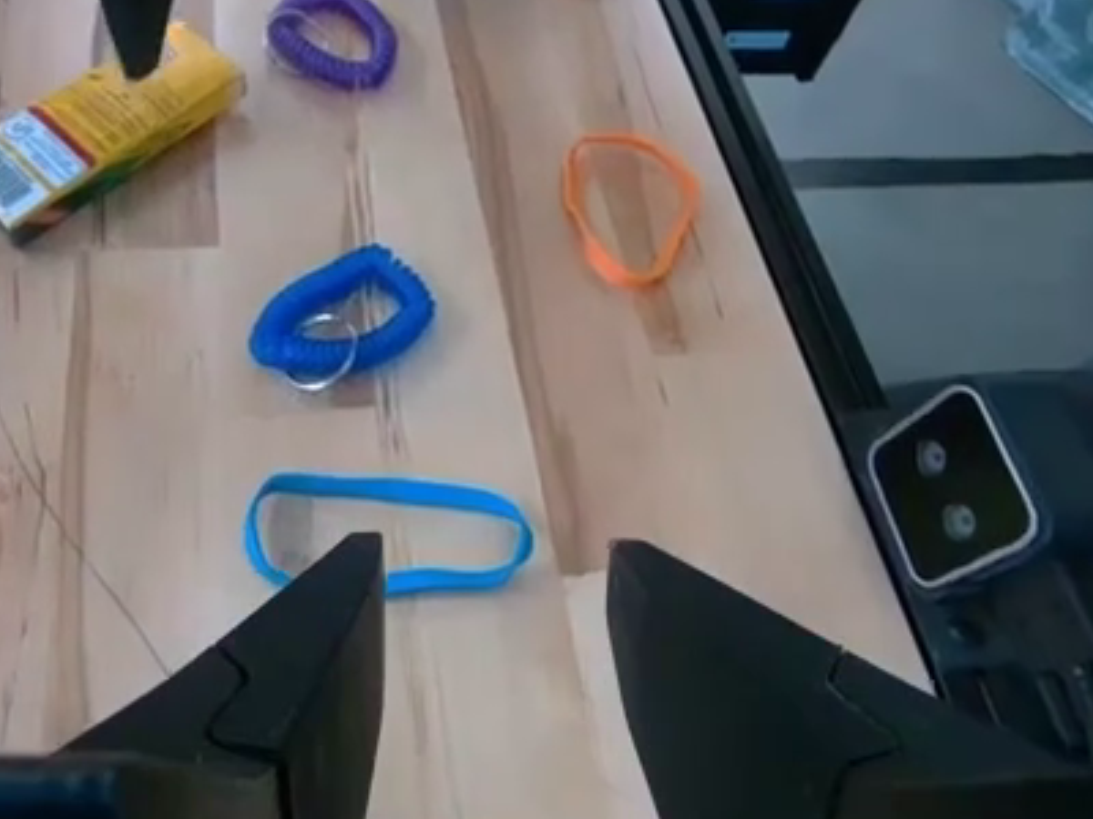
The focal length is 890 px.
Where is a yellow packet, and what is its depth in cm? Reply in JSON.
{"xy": [72, 143], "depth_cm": 28.1}
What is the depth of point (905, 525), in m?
0.237
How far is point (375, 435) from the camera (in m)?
0.256
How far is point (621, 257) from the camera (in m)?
0.298
